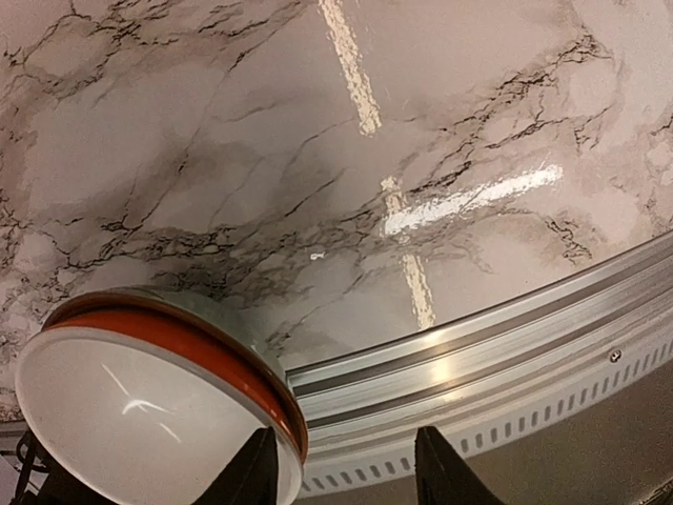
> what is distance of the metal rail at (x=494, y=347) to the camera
The depth is 185 millimetres.
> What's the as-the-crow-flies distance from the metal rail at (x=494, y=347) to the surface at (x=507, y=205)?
Somewhere around 82 millimetres.
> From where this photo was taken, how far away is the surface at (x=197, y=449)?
I'd say 151 millimetres.
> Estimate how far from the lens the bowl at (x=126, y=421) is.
It's 142 millimetres away.
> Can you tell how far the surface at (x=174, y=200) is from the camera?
147 millimetres or so.
